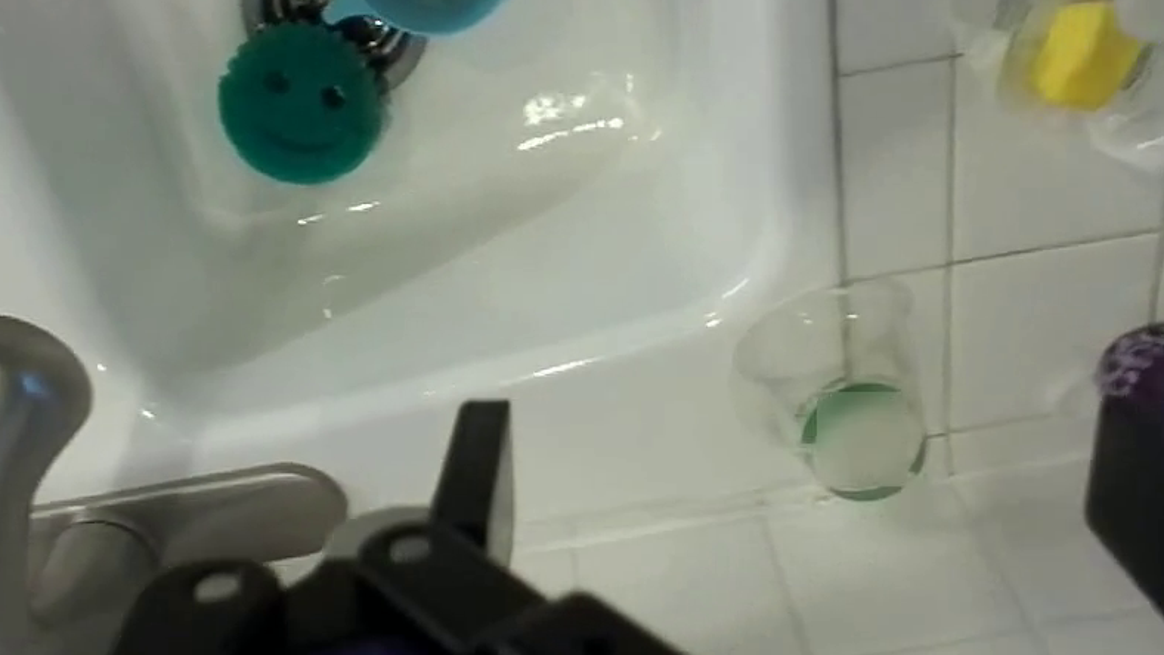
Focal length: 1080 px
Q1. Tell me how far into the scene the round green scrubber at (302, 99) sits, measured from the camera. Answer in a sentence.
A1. The round green scrubber at (302, 99) lies at roughly 665 mm from the camera.

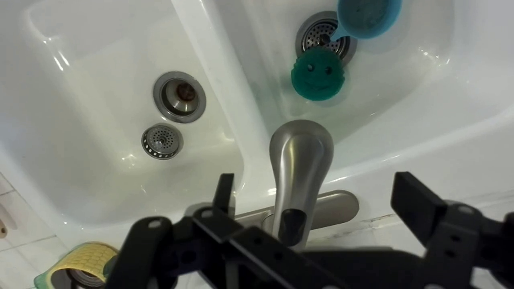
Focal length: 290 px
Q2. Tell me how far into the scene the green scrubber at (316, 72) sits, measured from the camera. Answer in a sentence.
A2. The green scrubber at (316, 72) lies at roughly 547 mm from the camera.

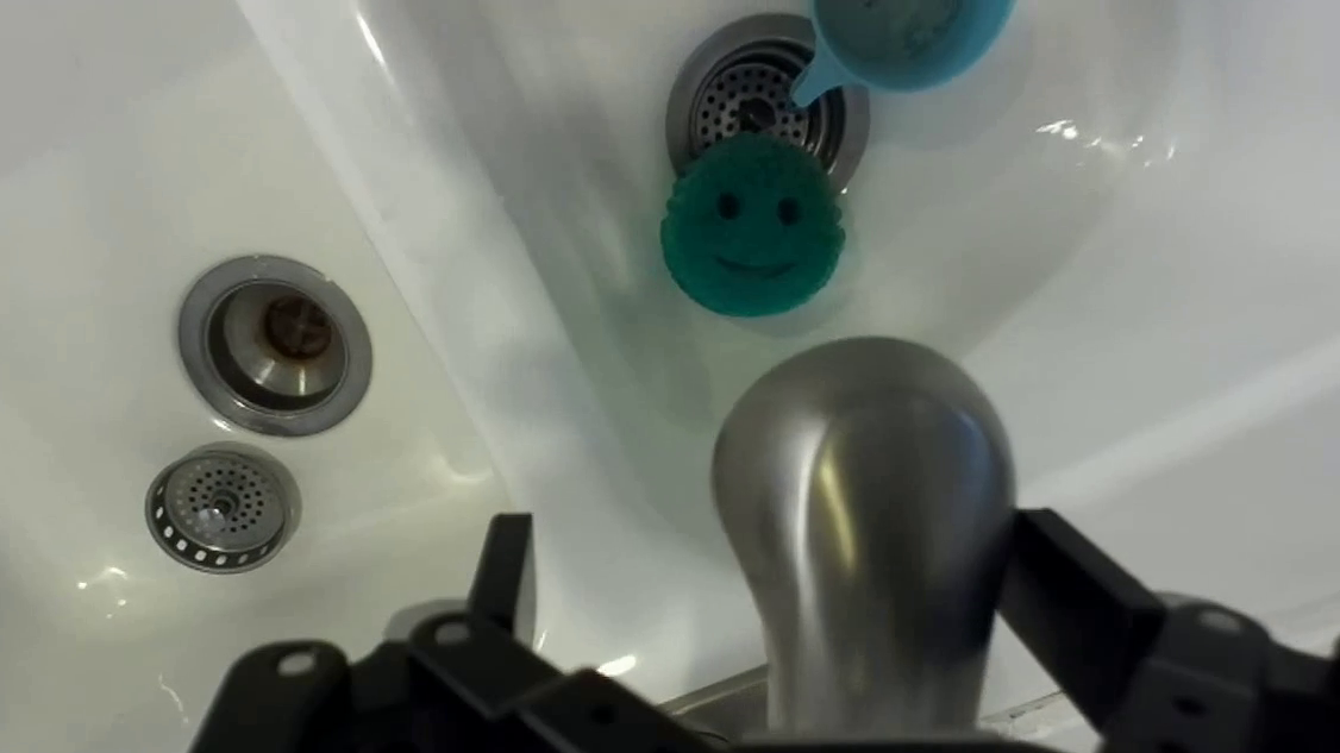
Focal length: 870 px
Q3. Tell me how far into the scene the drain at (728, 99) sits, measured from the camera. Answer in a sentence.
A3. The drain at (728, 99) lies at roughly 481 mm from the camera.

